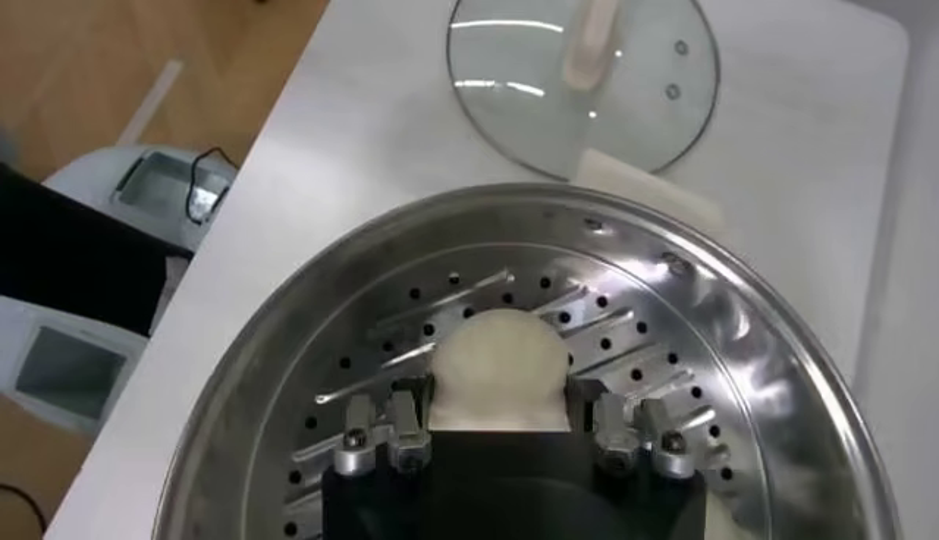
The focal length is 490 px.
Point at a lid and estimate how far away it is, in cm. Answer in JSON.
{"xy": [581, 74], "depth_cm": 45.1}
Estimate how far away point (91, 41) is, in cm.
132.8
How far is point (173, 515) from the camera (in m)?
0.183
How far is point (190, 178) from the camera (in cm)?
103.1
